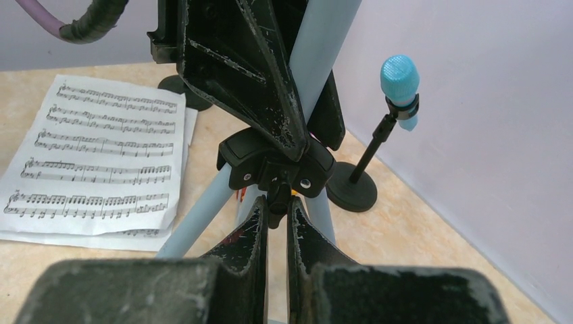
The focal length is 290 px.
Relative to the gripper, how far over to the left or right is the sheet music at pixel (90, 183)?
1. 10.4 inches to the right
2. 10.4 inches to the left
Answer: 2
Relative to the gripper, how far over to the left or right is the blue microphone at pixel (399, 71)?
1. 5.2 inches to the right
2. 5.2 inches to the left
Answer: 1
